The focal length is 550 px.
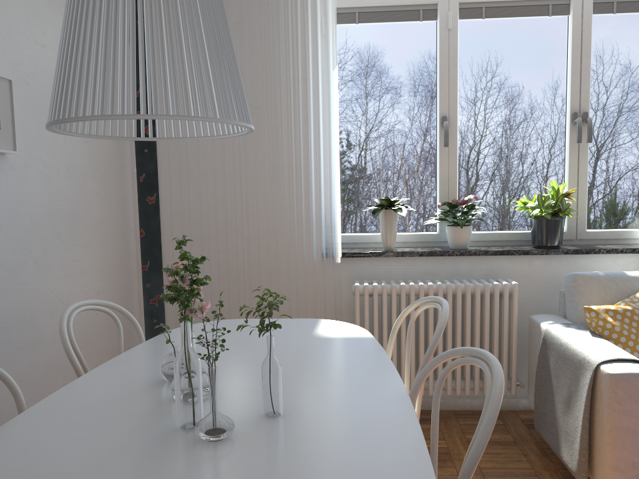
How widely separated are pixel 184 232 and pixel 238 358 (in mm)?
1580

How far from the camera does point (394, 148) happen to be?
11.0 ft

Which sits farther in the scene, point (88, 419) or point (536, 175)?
point (536, 175)

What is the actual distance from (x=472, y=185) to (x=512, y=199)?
0.26 metres

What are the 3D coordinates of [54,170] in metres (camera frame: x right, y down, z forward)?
(-1.14, -0.34, 2.37)

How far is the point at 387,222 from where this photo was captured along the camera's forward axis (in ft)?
10.3

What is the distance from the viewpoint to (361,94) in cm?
333

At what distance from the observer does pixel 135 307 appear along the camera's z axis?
3.24 meters

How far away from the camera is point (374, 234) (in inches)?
133

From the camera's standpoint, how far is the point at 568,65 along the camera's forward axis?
3232 mm

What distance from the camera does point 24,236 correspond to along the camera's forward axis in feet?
7.06

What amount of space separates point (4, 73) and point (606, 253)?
3013mm

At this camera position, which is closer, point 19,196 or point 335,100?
point 19,196

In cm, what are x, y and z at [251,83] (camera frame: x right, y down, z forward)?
(-37, -92, 306)

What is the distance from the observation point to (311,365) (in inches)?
63.7

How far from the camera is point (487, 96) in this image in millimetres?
3294

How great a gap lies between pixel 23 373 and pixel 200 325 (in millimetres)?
702

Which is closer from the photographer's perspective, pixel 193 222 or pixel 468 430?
pixel 468 430

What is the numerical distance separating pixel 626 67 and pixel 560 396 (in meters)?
2.02

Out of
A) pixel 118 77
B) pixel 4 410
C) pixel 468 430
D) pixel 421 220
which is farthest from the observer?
pixel 421 220

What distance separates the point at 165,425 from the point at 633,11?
134 inches

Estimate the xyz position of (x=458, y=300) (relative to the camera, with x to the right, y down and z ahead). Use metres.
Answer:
(0.74, 0.27, 2.95)

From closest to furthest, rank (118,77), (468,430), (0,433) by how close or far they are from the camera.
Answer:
(118,77)
(0,433)
(468,430)
